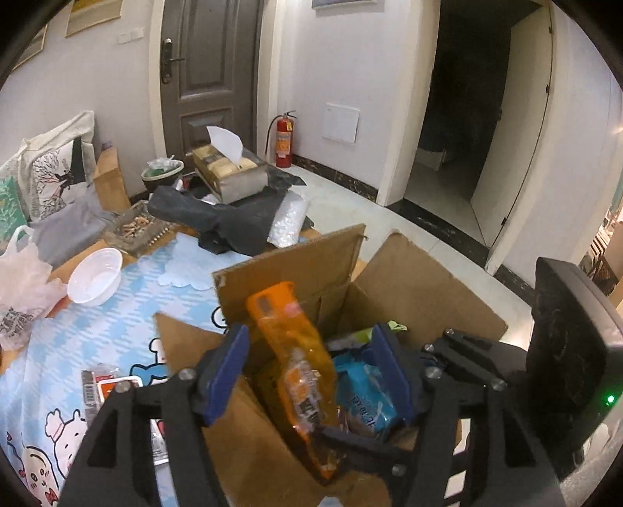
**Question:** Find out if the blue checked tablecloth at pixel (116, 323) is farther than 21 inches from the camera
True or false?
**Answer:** False.

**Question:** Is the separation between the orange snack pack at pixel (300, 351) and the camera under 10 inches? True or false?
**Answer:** True.

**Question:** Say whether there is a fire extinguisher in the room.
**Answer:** Yes, by the wall.

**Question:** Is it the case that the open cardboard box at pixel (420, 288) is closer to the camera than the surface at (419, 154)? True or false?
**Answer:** True.

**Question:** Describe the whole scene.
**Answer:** A black gripper with blue pads reaches toward an open cardboard box holding colourful packets, on a table with a blue and white patterned cover. Plastic bags, a white bowl and other household items clutter the table. Behind it are white walls, a dark closed door and an open doorway to a dim room.

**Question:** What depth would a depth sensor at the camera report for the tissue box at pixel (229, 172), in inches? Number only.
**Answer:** 14.3

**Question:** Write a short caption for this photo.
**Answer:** Gripper over a box of packets

